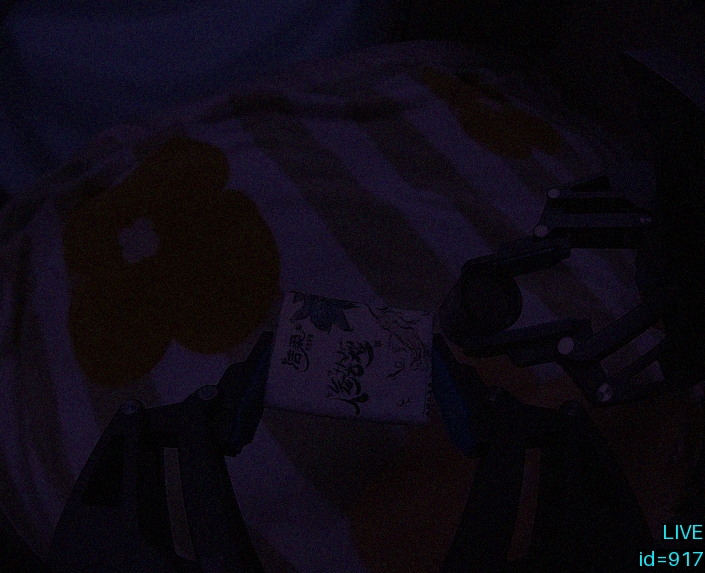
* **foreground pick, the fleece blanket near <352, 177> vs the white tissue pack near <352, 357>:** The white tissue pack.
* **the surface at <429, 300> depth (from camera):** 24.5 cm.
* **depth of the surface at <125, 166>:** 23.9 cm.
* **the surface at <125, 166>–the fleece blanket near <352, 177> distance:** 27.9 cm.
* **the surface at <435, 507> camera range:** 17.6 cm.
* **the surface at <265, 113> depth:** 30.7 cm.
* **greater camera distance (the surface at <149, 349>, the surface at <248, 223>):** The surface at <248, 223>.
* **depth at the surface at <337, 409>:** 9.7 cm.
